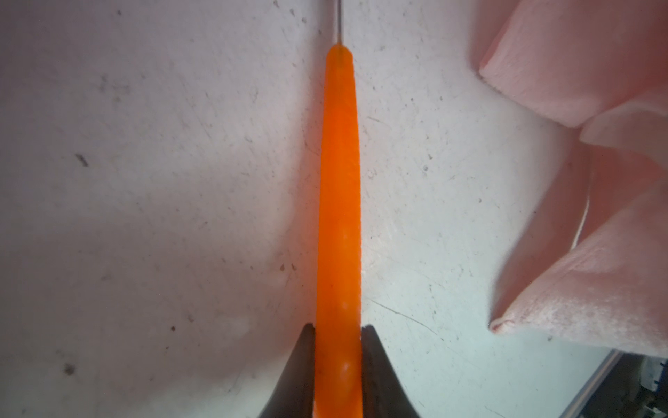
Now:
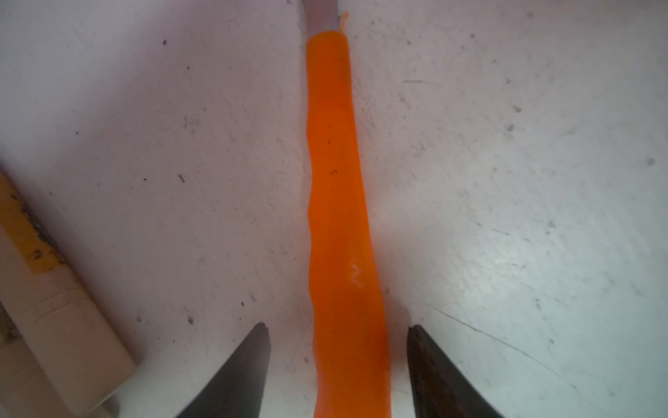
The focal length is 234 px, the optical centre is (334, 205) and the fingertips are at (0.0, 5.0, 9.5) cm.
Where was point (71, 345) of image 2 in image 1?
out of view
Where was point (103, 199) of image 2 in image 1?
out of view
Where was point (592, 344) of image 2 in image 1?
[452, 309]
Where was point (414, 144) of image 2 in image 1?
[370, 168]
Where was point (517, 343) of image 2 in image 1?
[418, 318]
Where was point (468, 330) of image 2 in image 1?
[392, 313]
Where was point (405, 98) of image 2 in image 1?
[367, 130]
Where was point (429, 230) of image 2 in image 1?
[374, 238]
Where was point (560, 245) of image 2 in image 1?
[443, 248]
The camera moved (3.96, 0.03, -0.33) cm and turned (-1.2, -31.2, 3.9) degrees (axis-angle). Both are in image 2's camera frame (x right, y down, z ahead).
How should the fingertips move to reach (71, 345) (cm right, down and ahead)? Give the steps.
Same point in image 1: out of view, so can't triangulate
Estimated depth ~ 10.5 cm
Right of the camera ~ -11.9 cm
Down from the camera ~ 5.9 cm
Offset = (right, down, depth) - fingertips = (-11.9, 5.9, 10.5) - (0.0, 5.0, 9.5) = (-11.9, 0.9, 1.0) cm
Between the fingers? no
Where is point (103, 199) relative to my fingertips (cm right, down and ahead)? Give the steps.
Same point in image 1: out of view, so can't triangulate
Estimated depth ~ 11.6 cm
Right of the camera = (x - centre x) * depth / focal length = (103 - 334) * 11.6 / 234 = -11.5 cm
Down from the camera = (y - centre y) * depth / focal length = (199 - 205) * 11.6 / 234 = -0.3 cm
Offset = (right, down, depth) - fingertips = (-11.5, -0.3, 11.6) - (0.0, 5.0, 9.5) = (-11.5, -5.3, 2.1) cm
Between the fingers? no
